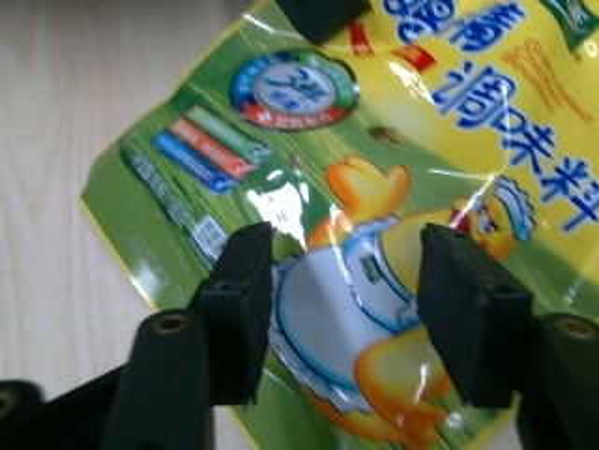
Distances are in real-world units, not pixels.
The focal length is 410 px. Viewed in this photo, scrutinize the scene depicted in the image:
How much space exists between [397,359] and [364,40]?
8.4cm

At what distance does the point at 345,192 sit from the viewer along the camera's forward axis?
0.096m

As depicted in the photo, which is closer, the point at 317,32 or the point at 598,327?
the point at 598,327

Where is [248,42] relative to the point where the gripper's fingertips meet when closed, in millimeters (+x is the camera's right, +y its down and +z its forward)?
(-26, -62, 12)

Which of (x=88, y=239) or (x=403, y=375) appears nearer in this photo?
(x=403, y=375)

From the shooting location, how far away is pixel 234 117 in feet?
0.373

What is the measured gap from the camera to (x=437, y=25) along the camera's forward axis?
0.363 feet

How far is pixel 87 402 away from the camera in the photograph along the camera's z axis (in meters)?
0.062

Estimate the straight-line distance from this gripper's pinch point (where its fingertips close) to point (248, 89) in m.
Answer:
0.052

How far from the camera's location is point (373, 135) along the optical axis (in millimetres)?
101

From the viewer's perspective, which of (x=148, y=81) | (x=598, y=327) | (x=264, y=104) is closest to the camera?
(x=598, y=327)

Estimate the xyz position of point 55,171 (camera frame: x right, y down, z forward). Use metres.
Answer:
(-0.093, -0.020, 0.155)

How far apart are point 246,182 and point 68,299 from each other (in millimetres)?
83

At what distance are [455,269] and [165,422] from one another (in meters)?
0.054

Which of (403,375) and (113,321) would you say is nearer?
(403,375)

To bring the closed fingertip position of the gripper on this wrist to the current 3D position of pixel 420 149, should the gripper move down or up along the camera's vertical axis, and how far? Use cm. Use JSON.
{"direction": "up", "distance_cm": 2.5}

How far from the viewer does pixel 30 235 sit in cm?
14.7

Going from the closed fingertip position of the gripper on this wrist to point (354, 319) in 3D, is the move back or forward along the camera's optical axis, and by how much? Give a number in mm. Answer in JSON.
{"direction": "back", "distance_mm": 23}

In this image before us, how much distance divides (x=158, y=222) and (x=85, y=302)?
0.053 m

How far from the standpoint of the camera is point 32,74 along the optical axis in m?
0.172

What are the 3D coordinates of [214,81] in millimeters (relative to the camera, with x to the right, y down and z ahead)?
(-26, -43, 123)

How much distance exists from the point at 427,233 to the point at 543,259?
36mm

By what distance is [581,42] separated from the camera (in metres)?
0.113

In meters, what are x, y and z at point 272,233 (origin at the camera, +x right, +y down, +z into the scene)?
(-0.006, 0.002, 0.093)

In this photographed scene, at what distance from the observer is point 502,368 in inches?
2.69

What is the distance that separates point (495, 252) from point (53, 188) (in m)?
0.151

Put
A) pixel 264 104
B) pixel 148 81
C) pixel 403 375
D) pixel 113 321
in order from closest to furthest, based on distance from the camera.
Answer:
pixel 403 375
pixel 264 104
pixel 113 321
pixel 148 81
